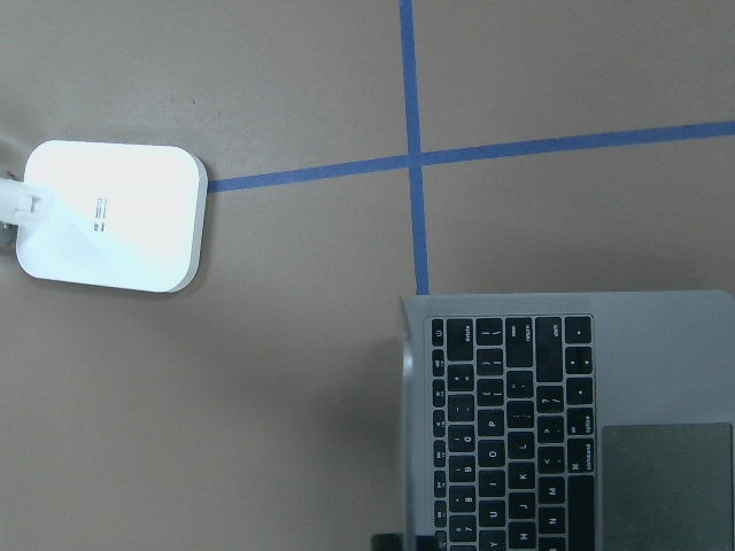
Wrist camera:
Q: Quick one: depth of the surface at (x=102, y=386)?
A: About 456 mm
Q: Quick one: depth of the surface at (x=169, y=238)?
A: About 430 mm
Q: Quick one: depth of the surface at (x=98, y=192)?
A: About 448 mm
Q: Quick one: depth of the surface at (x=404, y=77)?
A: About 401 mm
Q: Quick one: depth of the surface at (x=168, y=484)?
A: About 438 mm
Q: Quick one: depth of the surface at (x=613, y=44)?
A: About 365 mm
